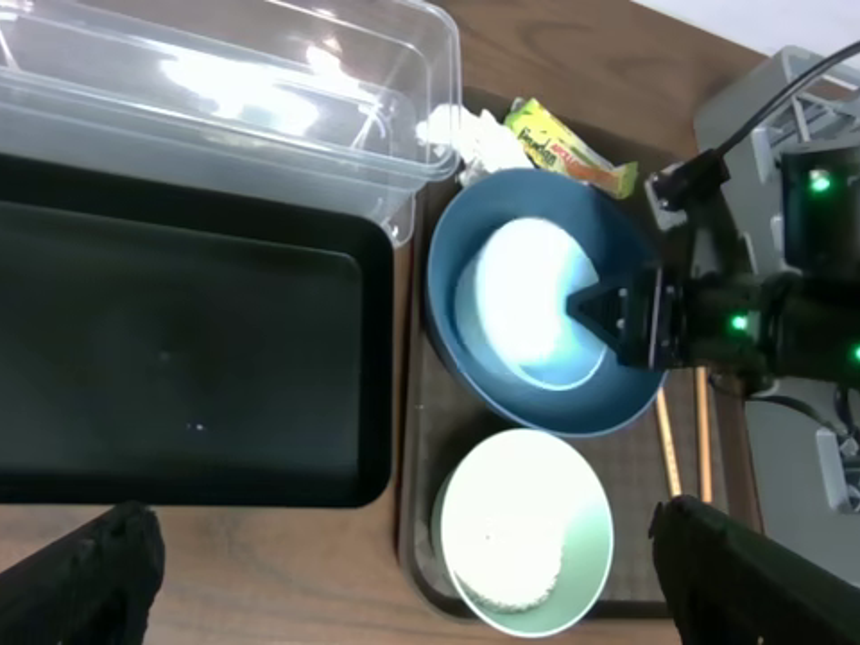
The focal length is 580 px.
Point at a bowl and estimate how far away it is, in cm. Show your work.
Location: (520, 520)
Edge pixels: (449, 574), (605, 492)
Apparent size = sqrt((605 - 449)**2 + (574 - 492)**2) = 176 px
Real size ~ 11.2 cm
Distance = focal length * real size / apparent size = 580 * 11.2 / 176 = 36.9 cm
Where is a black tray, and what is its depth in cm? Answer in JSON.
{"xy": [122, 346], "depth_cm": 34.9}
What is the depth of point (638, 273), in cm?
35.2
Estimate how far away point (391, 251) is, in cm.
39.0
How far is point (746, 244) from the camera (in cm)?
53.0
